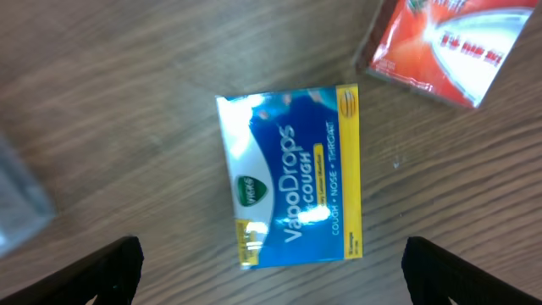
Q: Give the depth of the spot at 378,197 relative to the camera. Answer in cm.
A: 20.0 cm
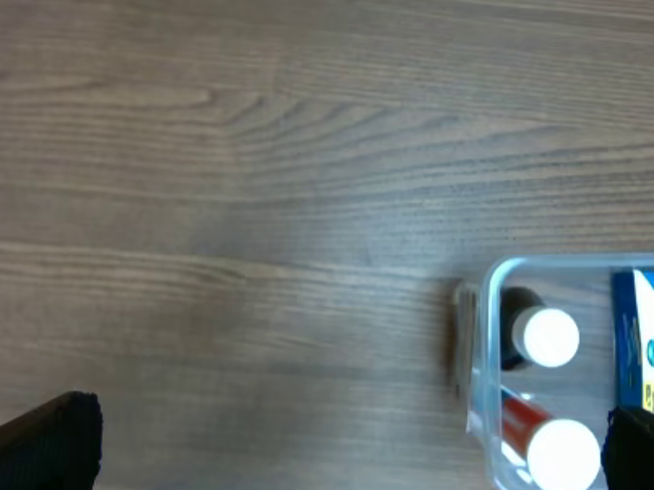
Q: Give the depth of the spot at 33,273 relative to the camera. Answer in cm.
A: 37.3 cm
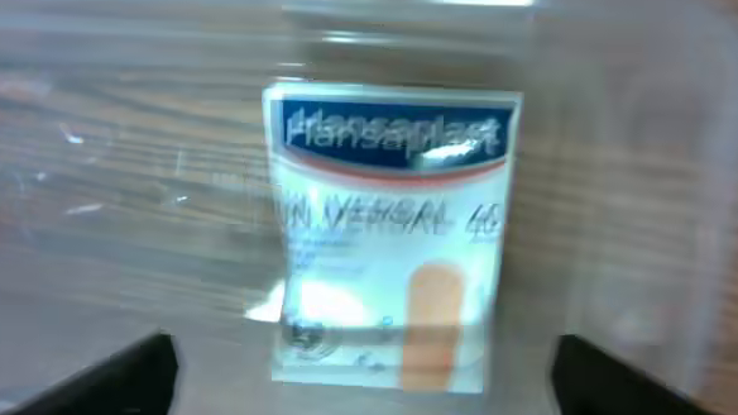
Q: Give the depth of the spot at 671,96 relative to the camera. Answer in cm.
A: 16.1 cm
